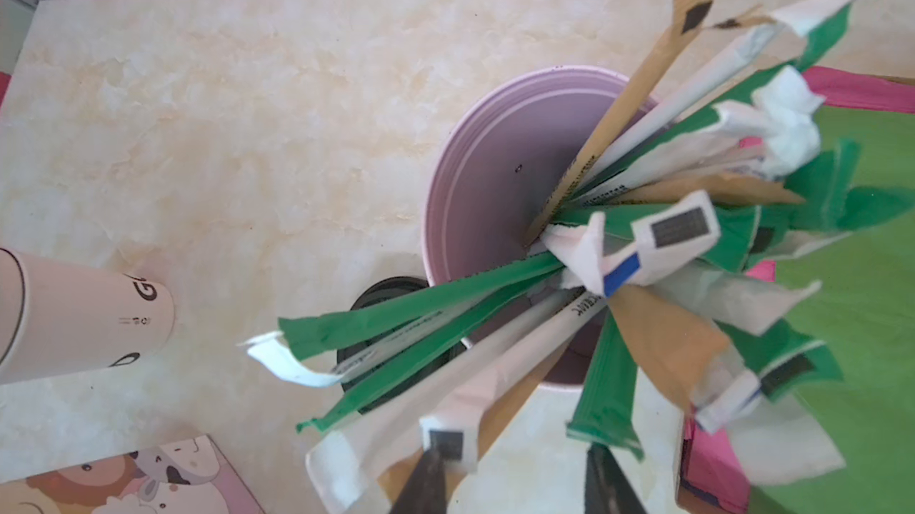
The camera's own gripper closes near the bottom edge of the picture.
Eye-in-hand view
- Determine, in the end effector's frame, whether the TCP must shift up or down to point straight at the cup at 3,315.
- Down.
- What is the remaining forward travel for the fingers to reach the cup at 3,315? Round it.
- 16 cm.
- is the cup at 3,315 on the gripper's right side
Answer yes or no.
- No.
